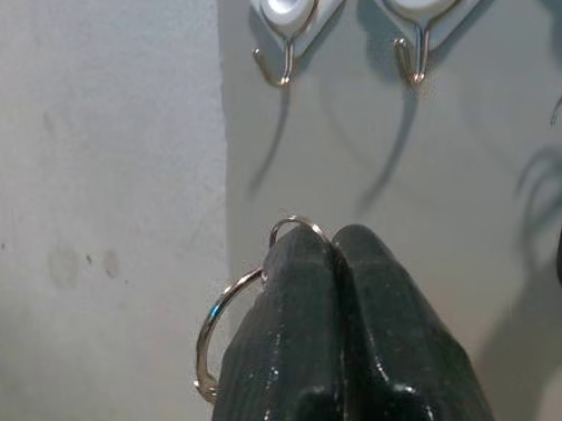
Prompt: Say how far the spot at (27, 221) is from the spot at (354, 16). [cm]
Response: 43.1

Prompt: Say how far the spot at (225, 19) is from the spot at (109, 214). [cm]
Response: 18.6

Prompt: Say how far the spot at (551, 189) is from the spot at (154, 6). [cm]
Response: 22.2

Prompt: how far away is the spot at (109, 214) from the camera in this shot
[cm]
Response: 33.9

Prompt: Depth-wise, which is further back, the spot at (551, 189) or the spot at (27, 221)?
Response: spot at (27, 221)

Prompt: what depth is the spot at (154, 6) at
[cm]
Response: 25.3

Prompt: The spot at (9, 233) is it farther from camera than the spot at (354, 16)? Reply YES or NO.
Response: YES

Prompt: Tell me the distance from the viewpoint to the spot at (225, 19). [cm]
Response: 21.3

